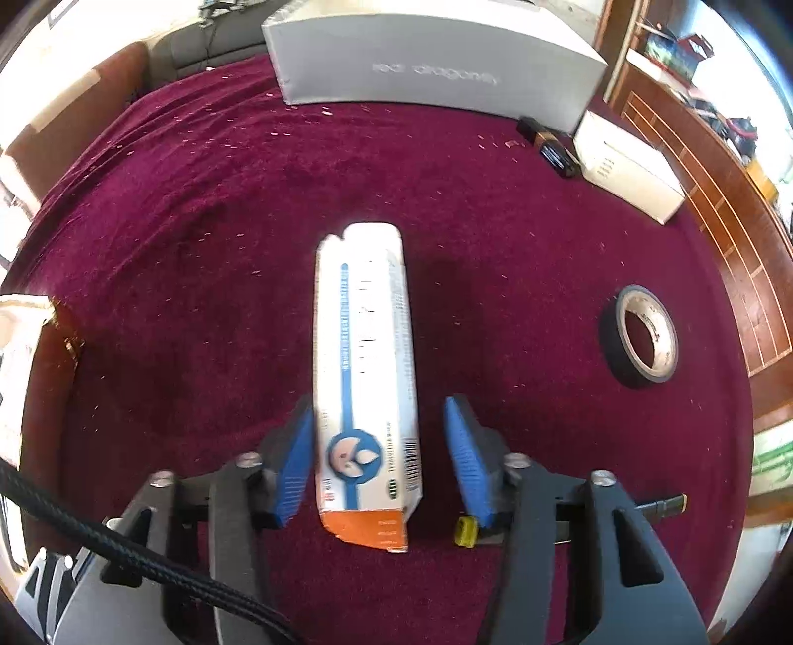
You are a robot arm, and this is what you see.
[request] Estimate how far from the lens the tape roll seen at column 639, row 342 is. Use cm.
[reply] Approx. 13.4 cm.
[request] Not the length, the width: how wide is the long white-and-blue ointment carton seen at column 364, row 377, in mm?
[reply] Approx. 38 mm.
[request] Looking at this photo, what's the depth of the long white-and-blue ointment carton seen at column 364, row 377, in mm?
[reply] Approx. 107 mm.
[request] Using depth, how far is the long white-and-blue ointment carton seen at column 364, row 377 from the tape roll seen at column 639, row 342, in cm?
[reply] Approx. 16.2 cm.
